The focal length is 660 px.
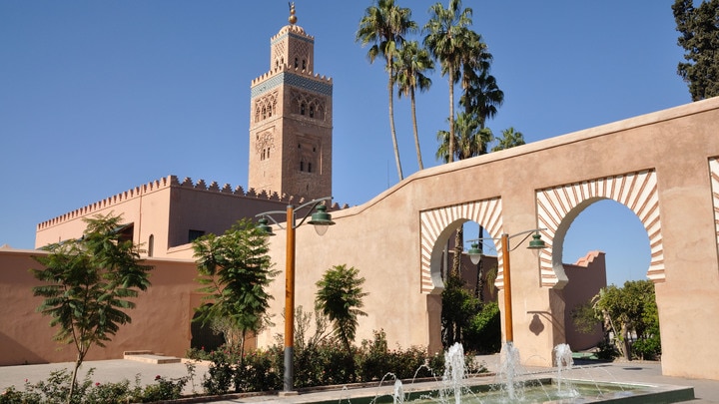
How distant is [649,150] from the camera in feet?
45.4

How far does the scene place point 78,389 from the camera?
966 centimetres

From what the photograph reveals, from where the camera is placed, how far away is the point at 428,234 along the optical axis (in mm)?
18062

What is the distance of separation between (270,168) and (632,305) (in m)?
30.4

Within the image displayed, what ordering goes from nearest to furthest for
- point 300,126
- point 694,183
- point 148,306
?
point 694,183
point 148,306
point 300,126

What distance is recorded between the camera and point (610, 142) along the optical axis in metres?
14.5

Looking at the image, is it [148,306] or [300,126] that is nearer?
[148,306]

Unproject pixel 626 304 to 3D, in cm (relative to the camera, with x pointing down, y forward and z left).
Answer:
(283, 1811, -735)

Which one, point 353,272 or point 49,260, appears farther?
point 353,272

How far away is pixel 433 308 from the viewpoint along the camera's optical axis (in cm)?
1775

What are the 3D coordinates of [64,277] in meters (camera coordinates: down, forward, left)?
(1.10, 9.57, 4.29)

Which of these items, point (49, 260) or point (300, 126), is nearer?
point (49, 260)

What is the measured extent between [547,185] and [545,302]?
2769 millimetres

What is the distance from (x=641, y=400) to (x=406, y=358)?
17.0 ft

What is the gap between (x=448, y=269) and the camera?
2547 centimetres

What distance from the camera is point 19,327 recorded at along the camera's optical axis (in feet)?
61.4

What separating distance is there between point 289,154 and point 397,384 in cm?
3613

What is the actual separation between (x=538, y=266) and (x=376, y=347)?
4.70 meters

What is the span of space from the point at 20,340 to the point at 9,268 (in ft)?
6.77

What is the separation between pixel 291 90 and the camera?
45719 millimetres

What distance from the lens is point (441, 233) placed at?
17.8 metres

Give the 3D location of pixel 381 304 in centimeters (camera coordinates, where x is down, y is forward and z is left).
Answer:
(297, 1902, -65)

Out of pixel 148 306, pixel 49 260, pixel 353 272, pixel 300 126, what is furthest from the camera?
pixel 300 126
